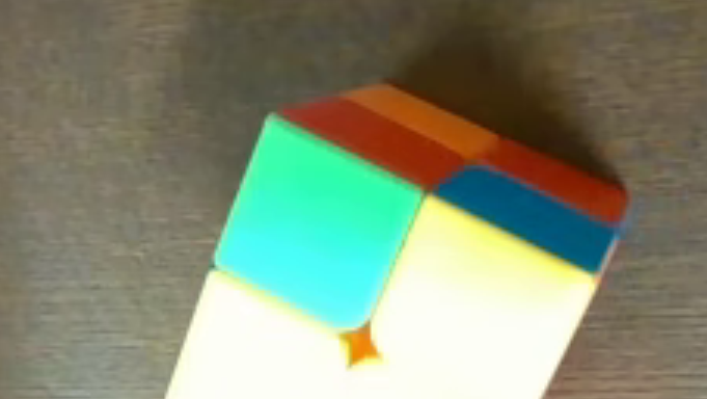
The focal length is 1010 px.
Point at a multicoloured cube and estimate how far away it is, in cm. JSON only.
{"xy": [412, 250], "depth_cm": 13.4}
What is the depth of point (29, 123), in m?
0.212
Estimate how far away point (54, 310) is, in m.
0.219
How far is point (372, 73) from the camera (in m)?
0.184
